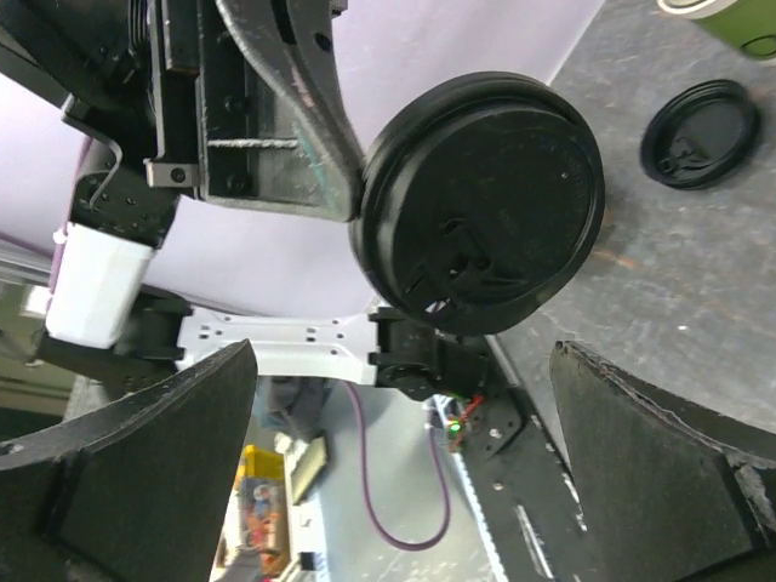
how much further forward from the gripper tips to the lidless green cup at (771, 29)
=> 12.1 inches
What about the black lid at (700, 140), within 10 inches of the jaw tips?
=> no
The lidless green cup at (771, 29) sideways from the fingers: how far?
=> right by 10.6 inches
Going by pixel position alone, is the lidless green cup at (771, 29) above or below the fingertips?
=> above
